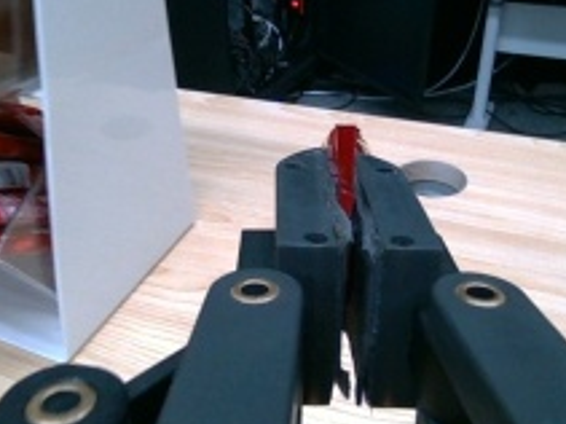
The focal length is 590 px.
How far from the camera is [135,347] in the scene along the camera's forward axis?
0.294 metres

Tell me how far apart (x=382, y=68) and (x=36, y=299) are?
152.1cm

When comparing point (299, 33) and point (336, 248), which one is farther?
point (299, 33)

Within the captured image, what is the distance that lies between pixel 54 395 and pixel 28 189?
216 millimetres

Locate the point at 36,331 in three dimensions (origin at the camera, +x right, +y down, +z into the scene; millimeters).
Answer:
(-127, 61, 304)

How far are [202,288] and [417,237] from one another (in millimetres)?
257

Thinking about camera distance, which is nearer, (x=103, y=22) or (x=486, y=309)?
(x=486, y=309)

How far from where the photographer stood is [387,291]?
0.079m

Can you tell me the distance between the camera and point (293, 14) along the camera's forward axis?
194.2 cm

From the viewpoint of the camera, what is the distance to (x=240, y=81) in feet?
6.153

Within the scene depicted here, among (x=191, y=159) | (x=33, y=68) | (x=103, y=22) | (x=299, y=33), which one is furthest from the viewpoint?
(x=299, y=33)

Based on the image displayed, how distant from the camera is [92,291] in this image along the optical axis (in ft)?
0.962

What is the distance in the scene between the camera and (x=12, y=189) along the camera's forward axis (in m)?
0.250

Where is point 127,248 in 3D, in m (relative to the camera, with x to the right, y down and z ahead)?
(-0.083, 0.019, 0.314)

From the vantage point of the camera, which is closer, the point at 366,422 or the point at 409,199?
the point at 409,199

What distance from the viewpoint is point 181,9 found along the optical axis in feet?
4.921

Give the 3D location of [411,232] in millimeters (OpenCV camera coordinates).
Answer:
(18, 3, 82)

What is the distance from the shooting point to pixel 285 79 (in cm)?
194.0

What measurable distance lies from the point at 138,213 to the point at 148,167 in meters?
0.025

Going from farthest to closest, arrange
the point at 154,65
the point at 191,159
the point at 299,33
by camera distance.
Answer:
the point at 299,33
the point at 191,159
the point at 154,65

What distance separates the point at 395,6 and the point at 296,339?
163.3 cm

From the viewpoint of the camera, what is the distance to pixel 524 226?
1.185ft

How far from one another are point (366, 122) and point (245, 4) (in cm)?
154.1
